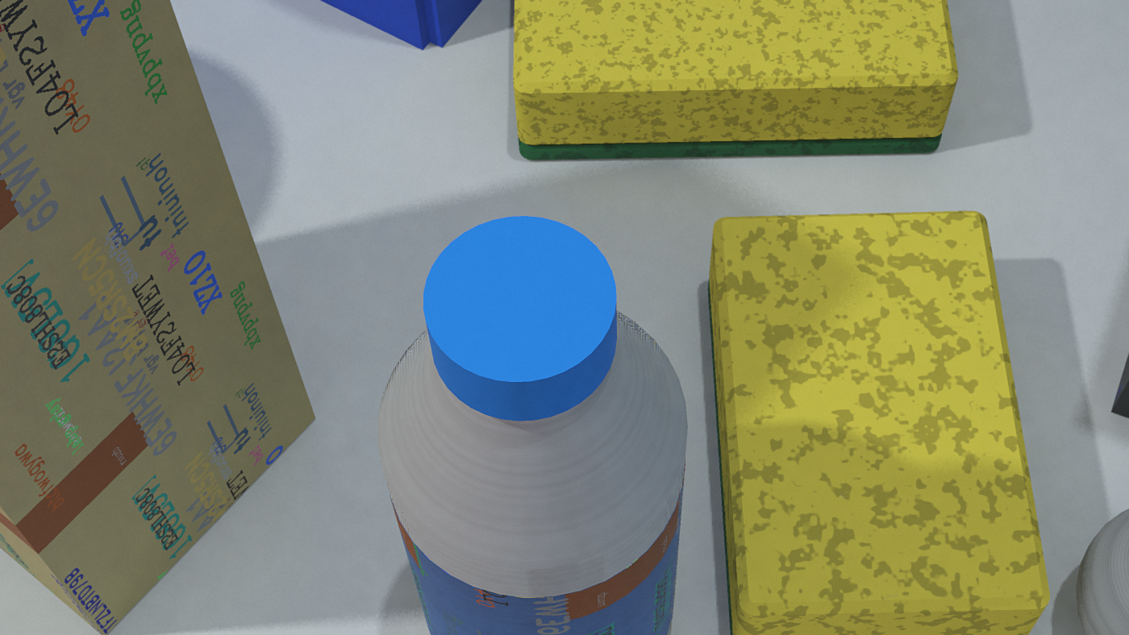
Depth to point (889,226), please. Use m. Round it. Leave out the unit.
0.39
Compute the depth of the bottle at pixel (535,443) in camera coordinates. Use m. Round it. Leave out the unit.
0.27
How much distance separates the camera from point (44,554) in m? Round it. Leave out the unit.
0.34
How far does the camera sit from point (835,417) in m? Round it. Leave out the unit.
0.37
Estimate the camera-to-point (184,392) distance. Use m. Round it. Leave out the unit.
0.35
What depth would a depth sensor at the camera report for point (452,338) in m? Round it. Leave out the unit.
0.25
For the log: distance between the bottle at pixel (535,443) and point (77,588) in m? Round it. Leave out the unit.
0.14
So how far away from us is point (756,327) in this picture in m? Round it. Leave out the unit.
0.38
